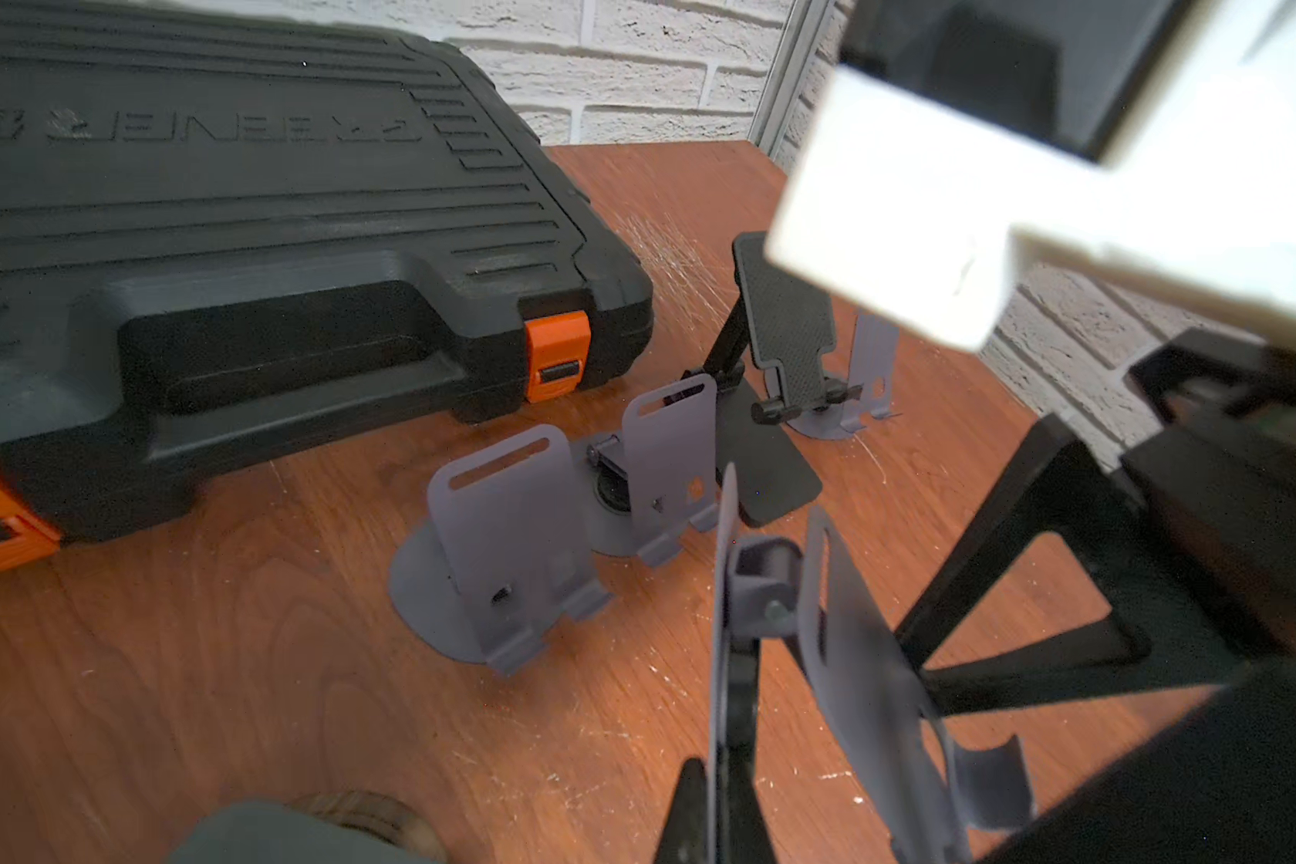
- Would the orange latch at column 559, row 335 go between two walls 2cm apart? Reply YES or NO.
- NO
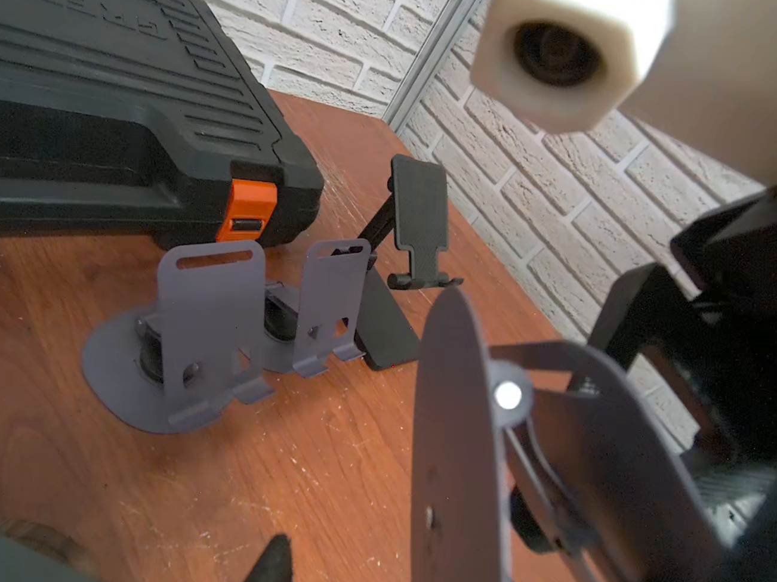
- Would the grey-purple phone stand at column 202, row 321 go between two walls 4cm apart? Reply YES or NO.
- NO
